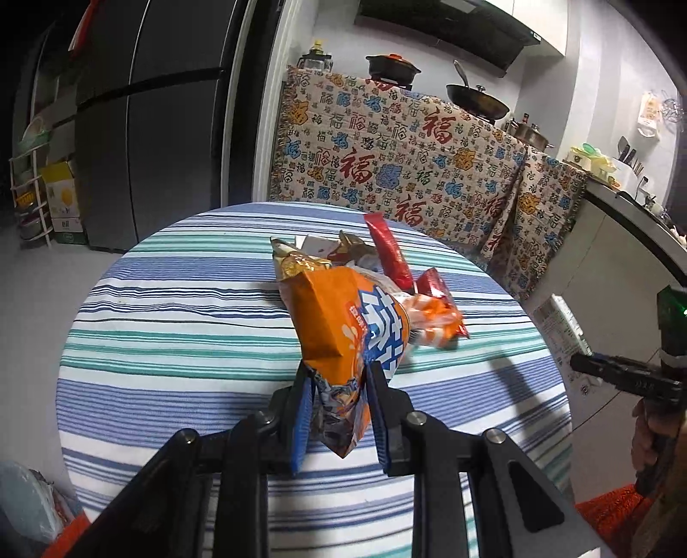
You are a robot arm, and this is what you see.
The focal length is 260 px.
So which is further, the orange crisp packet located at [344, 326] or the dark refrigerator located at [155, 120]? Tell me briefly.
The dark refrigerator, it's more distant.
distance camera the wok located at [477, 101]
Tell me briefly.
78.8cm, roughly.
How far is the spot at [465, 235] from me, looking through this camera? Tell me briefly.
Its depth is about 101.5cm.
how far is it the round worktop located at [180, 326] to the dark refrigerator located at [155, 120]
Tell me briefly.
It comes to 89.0cm.
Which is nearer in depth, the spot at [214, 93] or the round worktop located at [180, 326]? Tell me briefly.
The round worktop located at [180, 326] is closer.
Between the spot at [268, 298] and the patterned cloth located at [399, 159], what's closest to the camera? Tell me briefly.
The spot at [268, 298], it seems.
